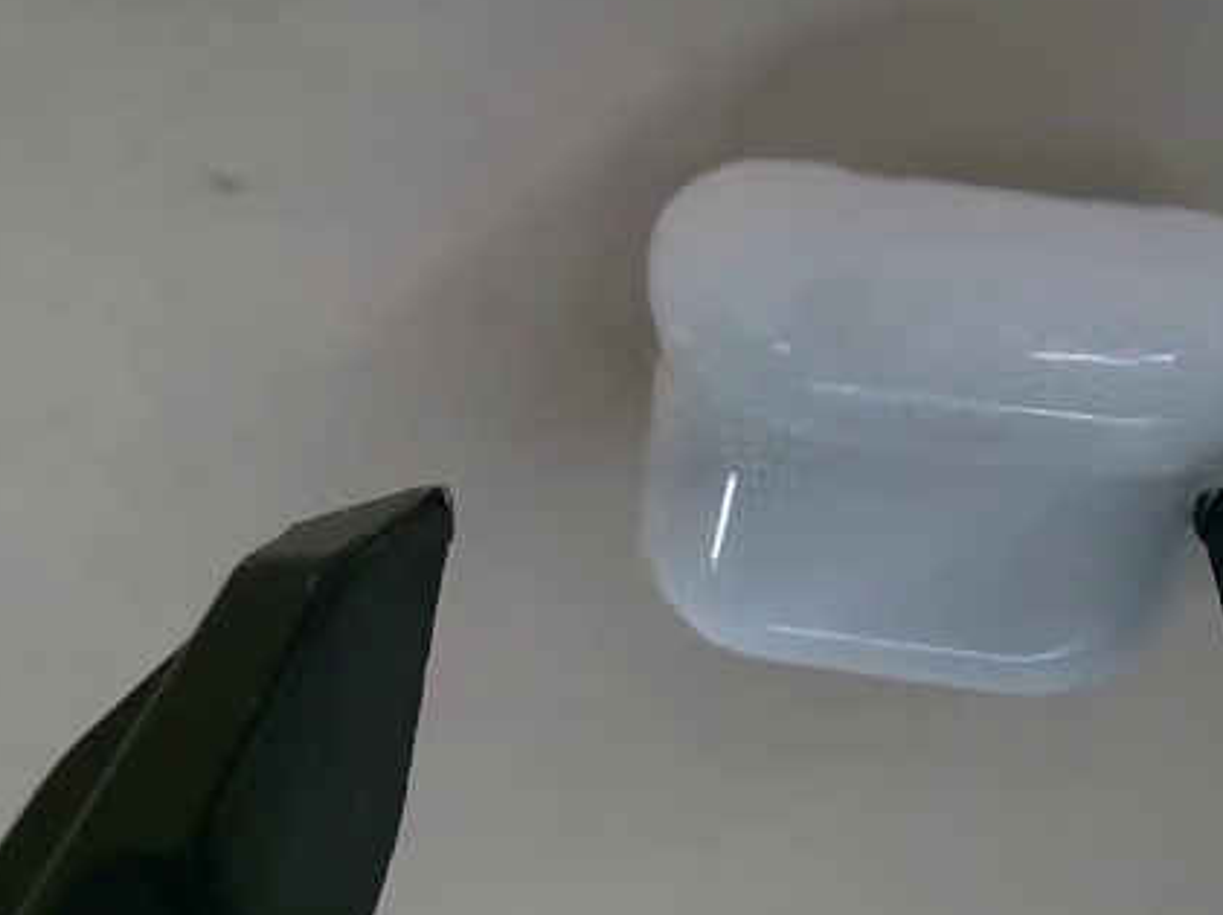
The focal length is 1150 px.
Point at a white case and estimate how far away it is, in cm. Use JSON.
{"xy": [974, 425], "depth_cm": 8.8}
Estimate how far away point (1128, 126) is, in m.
0.100
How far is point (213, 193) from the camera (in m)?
0.108
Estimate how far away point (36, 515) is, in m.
0.126
